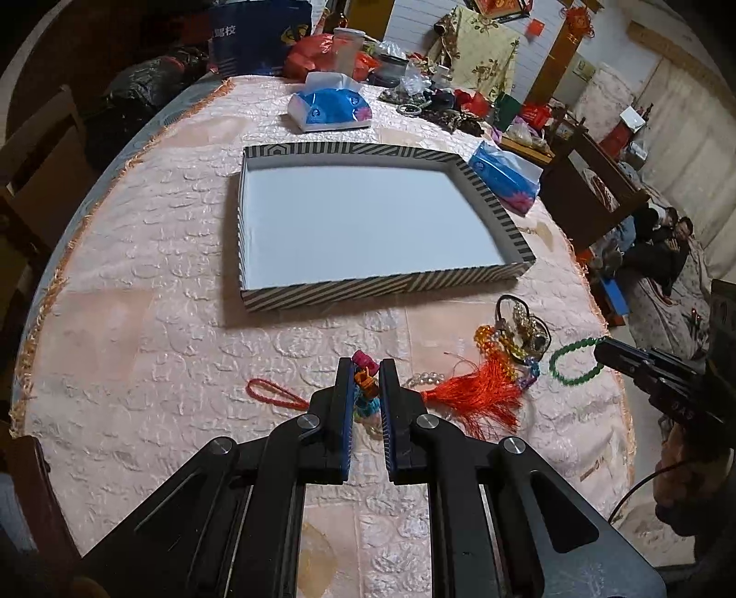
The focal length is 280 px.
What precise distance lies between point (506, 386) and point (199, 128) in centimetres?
60.3

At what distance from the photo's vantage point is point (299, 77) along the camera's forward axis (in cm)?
54.8

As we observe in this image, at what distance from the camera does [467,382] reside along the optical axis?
23.7 centimetres

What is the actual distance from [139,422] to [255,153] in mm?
332

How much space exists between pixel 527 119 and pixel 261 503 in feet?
12.10

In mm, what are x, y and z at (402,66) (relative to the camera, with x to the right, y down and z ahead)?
(103, -633, 565)

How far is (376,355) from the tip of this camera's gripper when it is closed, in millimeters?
110

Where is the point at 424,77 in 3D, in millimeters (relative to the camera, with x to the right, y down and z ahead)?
(158, -587, 563)

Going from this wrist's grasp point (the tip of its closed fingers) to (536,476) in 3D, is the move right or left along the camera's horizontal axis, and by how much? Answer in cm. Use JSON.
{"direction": "right", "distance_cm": 4.4}

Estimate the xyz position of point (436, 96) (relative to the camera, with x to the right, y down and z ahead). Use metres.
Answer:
(0.177, -0.499, 0.545)

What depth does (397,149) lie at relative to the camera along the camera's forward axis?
0.37 metres

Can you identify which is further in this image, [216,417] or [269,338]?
[269,338]

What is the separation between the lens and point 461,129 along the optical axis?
1.898ft

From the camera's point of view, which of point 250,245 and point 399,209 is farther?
point 399,209

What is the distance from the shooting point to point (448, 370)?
245mm

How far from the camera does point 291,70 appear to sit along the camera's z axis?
543mm

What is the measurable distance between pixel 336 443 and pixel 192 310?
0.21 meters

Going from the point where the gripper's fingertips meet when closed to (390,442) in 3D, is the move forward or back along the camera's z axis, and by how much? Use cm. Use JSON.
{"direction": "back", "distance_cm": 5.5}

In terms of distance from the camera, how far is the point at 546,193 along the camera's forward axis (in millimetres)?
842

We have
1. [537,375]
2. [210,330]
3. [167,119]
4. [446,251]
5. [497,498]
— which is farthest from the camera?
[167,119]

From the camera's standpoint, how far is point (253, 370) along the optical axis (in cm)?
21.0

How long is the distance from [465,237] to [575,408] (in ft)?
0.85

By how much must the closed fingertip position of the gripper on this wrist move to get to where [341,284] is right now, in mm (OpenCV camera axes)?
(-18, -49, 98)

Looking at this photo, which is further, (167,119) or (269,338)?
(167,119)

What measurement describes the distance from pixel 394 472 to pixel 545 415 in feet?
0.86

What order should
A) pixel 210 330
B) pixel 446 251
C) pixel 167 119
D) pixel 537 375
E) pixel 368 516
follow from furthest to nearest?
pixel 167 119, pixel 446 251, pixel 537 375, pixel 210 330, pixel 368 516

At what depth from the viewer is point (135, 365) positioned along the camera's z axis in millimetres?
182
